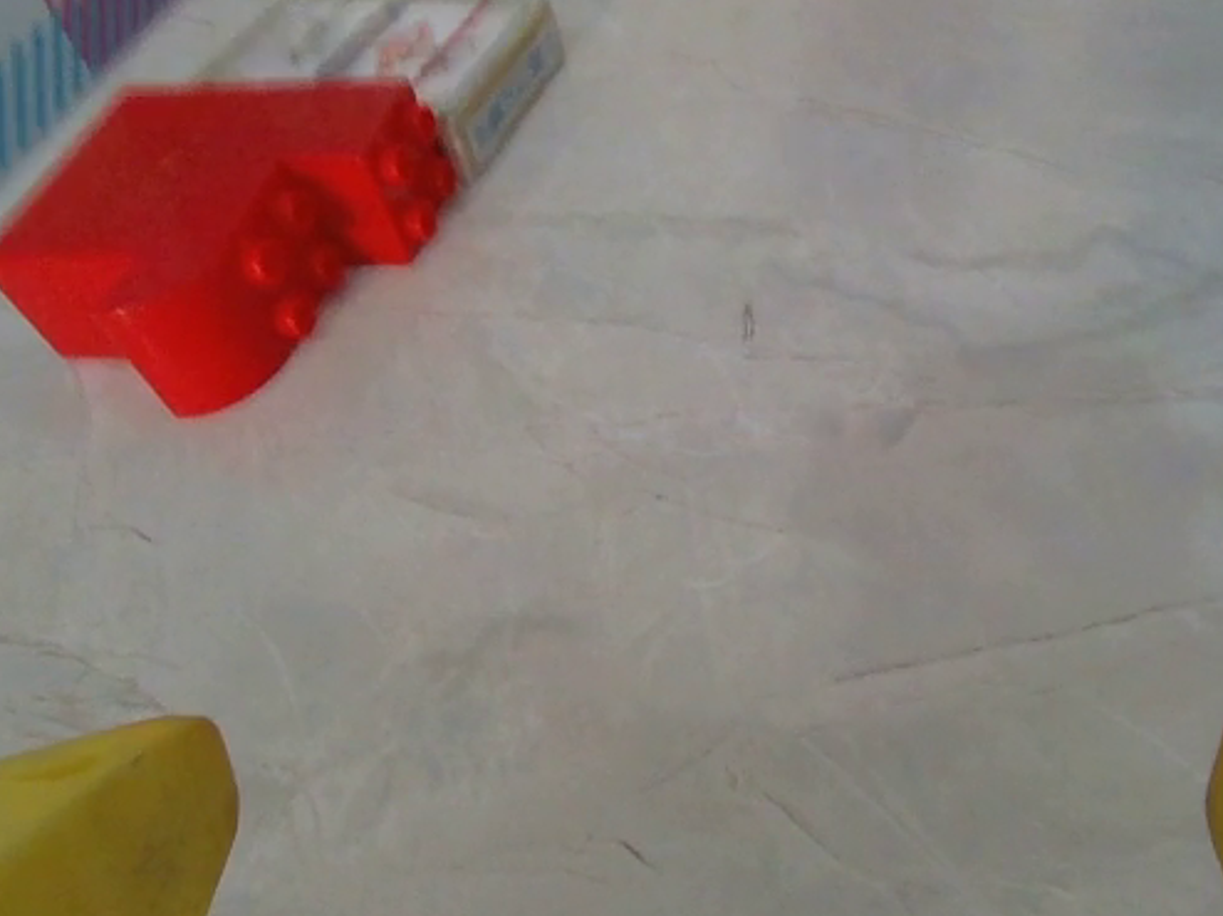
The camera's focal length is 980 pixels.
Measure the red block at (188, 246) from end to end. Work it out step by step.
Real size ~ 9.3 cm
Opposite edges: (69, 355), (373, 81)
Size in pixels = sqrt((373 - 69)**2 + (355 - 81)**2) = 409 px
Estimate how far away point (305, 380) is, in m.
0.212
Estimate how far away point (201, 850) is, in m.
0.089
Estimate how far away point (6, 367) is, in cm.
22.5
